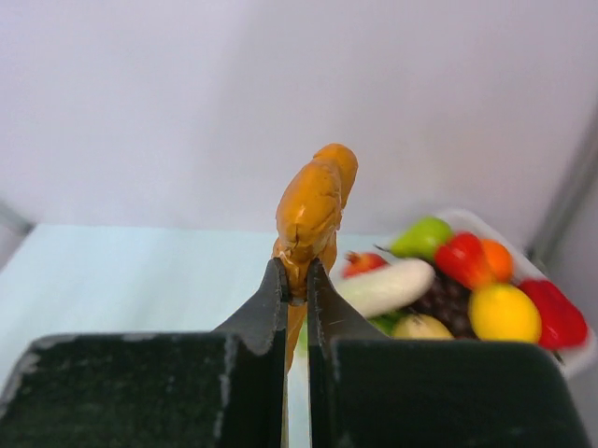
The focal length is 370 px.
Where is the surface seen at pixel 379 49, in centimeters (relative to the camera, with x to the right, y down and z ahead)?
(8.9, -19.8, 41.5)

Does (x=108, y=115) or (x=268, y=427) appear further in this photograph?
(x=108, y=115)

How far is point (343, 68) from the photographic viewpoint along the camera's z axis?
17.42 inches

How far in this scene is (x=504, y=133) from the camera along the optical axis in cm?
47.4

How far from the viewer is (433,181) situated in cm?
56.4

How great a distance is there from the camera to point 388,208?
63.3 cm

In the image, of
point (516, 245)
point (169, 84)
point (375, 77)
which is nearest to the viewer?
point (375, 77)

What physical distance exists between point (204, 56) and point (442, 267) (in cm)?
39.9

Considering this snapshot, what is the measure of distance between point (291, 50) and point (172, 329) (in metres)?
0.533

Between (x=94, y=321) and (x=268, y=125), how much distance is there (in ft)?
1.777

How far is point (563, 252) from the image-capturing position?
582mm

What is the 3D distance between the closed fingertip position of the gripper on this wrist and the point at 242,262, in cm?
62.6

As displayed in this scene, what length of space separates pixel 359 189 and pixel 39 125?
54.6cm

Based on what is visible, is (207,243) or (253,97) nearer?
(253,97)

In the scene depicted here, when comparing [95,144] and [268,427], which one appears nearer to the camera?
[268,427]

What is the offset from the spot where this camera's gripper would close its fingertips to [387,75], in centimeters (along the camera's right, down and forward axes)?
(10.4, -19.4, 28.9)

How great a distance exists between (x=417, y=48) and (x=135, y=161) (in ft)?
1.624

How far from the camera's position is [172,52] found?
18.28 inches

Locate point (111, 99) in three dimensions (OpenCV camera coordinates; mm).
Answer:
(-282, -183, 541)

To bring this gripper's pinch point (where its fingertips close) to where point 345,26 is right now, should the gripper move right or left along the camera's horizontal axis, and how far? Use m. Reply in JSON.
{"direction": "right", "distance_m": 0.049}

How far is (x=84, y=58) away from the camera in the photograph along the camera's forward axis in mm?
494

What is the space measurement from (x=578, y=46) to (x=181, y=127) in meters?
0.508

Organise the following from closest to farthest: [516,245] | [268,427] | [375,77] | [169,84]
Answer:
[268,427], [375,77], [169,84], [516,245]

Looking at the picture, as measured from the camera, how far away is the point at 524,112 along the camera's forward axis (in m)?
0.446

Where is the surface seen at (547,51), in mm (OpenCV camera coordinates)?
(261, -182, 386)

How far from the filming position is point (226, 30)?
16.85 inches

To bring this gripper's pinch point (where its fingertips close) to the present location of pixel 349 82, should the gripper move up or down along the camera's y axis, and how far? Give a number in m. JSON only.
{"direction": "up", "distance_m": 0.191}
